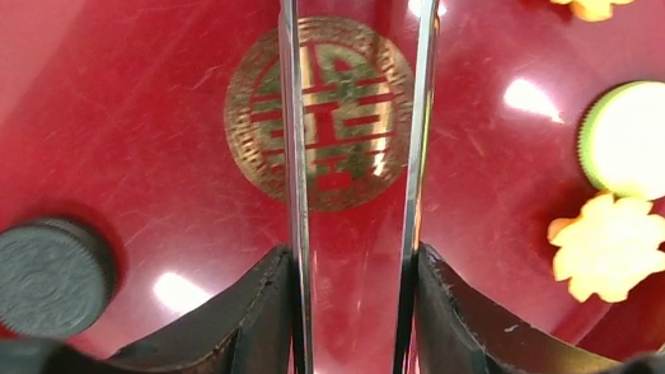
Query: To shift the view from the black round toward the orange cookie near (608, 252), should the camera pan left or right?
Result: Right.
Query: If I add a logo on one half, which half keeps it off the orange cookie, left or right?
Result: Left.
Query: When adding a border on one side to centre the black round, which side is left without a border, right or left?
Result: Right.
